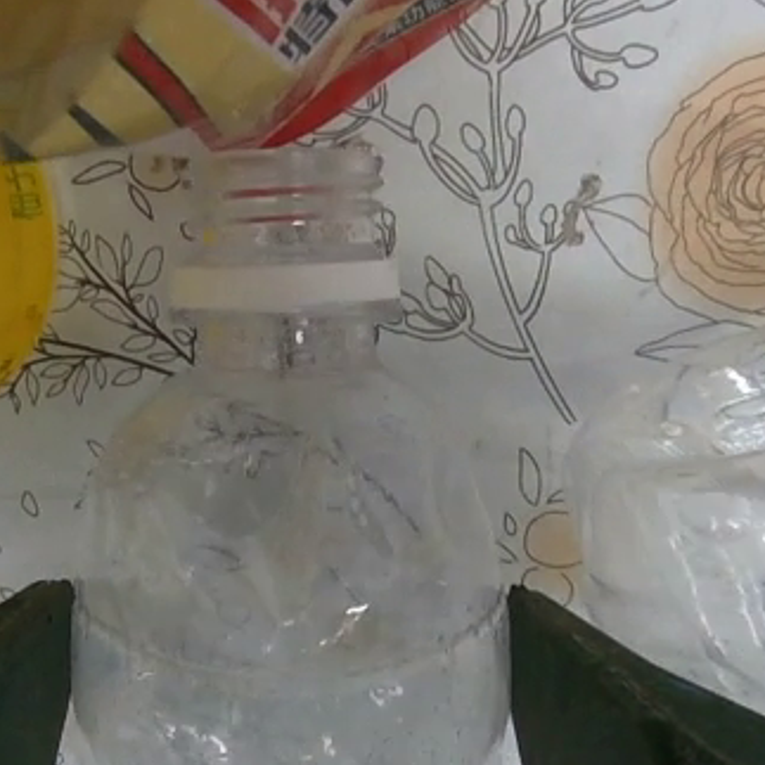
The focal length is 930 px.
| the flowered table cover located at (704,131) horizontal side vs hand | Right. |
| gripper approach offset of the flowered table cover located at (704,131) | 2 inches. |
